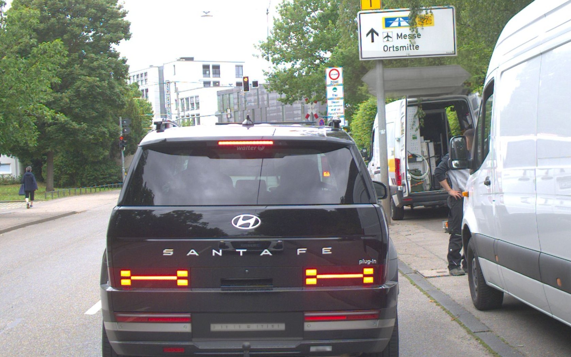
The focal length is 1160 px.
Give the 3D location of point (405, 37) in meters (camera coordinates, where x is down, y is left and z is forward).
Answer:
(-2.90, -2.48, 23.99)

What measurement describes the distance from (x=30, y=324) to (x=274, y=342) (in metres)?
4.50

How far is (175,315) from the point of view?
260 inches

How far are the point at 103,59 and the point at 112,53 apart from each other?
1445 millimetres

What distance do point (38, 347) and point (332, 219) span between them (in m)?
3.60

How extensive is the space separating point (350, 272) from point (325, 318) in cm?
29

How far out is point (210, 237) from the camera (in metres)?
6.68

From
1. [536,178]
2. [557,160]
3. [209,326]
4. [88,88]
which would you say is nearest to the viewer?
[209,326]

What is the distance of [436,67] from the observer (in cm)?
2389

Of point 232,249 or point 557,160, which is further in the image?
point 557,160

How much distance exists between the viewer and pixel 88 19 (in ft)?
195

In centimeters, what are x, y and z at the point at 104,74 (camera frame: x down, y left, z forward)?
(-526, 929, 5955)

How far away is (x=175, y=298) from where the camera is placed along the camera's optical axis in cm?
664

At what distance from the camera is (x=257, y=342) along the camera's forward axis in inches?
263

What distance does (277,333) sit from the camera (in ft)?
22.3

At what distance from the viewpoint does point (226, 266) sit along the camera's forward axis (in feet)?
22.0

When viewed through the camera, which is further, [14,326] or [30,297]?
[30,297]

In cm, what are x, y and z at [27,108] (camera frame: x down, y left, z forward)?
(-223, 827, 3731)

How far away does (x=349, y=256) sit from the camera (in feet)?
21.9

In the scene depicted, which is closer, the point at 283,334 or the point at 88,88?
the point at 283,334

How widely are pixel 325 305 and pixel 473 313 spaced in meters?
4.51

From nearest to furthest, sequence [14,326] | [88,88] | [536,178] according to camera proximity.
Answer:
[536,178] → [14,326] → [88,88]

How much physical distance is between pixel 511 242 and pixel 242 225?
3.40 m
